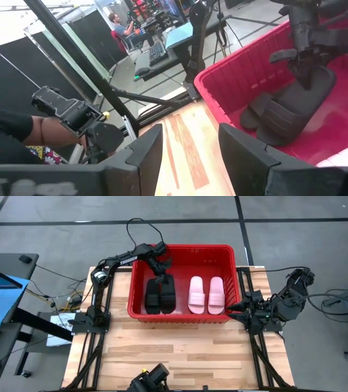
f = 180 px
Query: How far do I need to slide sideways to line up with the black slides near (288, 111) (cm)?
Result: Right by 26.8 cm.
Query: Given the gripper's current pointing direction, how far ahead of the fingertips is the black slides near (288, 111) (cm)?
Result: Approximately 29.6 cm.
